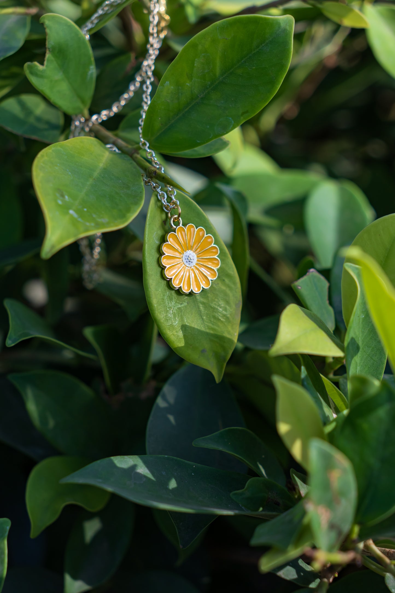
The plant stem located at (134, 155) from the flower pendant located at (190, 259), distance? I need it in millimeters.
35 millimetres
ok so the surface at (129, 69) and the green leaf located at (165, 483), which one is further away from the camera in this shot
The surface at (129, 69)
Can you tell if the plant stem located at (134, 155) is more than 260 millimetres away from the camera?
No
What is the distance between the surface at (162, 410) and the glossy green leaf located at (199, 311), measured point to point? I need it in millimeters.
42 millimetres
